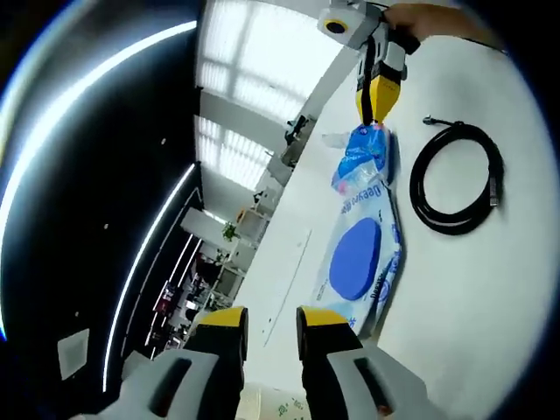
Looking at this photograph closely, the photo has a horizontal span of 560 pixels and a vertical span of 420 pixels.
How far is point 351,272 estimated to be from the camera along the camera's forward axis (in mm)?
211

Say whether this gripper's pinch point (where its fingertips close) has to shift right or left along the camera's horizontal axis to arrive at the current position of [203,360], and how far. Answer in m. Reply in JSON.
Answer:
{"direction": "left", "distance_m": 0.026}

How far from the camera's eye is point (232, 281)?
8.595 ft

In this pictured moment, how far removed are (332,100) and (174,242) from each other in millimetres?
4781

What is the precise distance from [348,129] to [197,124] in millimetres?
3449

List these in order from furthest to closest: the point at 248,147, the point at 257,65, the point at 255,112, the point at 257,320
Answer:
1. the point at 248,147
2. the point at 255,112
3. the point at 257,65
4. the point at 257,320

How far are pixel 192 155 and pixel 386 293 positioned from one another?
4.568 meters

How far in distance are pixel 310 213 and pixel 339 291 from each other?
32.7 centimetres

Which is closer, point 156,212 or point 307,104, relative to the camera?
point 307,104

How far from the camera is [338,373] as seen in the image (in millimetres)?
45

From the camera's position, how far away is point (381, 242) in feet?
0.648

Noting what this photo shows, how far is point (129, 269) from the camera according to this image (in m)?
2.863

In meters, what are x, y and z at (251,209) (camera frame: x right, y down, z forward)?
(-0.398, -0.199, 3.017)

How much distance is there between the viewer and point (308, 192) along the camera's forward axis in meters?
0.640

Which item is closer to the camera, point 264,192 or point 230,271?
point 230,271

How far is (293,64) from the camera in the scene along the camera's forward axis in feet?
5.120

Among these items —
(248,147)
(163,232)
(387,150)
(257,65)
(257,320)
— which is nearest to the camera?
(387,150)

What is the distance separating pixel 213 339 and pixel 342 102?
1.082 m

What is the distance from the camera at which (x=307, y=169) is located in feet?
2.729

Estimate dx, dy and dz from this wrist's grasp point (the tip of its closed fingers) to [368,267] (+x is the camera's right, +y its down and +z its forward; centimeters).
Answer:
(10.9, 0.2, 6.4)

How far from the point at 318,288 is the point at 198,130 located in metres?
3.858

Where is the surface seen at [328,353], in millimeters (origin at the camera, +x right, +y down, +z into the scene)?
(21, 53, 58)

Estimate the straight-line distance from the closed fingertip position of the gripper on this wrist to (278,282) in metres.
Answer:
0.370

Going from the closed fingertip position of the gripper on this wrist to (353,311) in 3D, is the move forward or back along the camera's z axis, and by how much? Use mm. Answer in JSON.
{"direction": "forward", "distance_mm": 47}

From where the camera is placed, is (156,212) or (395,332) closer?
(395,332)

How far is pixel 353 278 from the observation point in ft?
0.665

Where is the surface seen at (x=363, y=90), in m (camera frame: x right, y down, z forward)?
(0.106, -0.159, 0.163)
